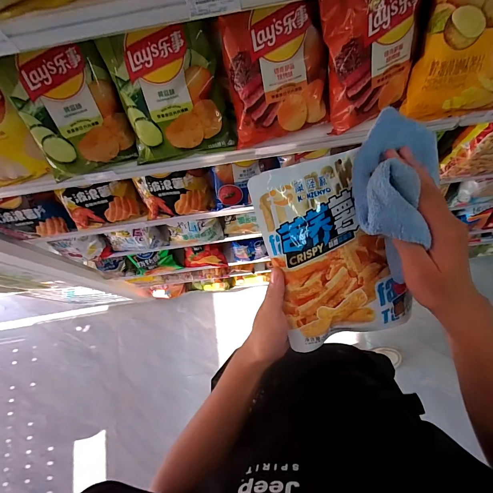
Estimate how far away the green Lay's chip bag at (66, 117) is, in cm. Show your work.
Opposite edges: (44, 49), (94, 170)
Real size ≈ 19.2 cm
Size in pixels = √((94 - 44)² + (170 - 49)²) = 131 px
Focal length ≈ 300 px
Depth = focal length · real size / size in pixels = 300 · 19.2 / 131 = 44.0 cm
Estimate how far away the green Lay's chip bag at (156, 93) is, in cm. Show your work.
Opposite edges: (150, 28), (182, 157)
Real size ≈ 19.3 cm
Size in pixels = √((182 - 150)² + (157 - 28)²) = 133 px
Depth = focal length · real size / size in pixels = 300 · 19.3 / 133 = 43.5 cm
